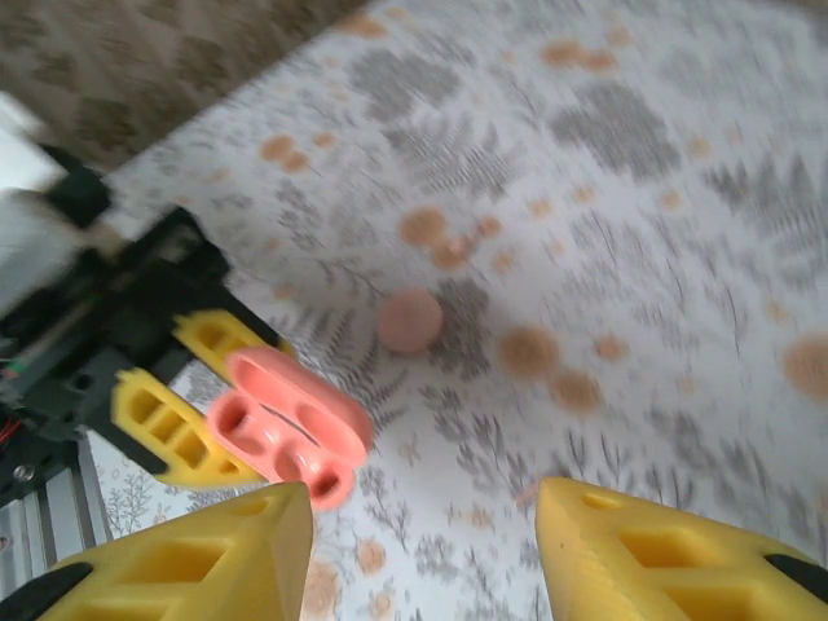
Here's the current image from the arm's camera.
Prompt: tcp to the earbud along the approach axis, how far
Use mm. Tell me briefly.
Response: Approx. 319 mm.

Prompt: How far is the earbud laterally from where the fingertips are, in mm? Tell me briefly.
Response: 34 mm right, roughly.

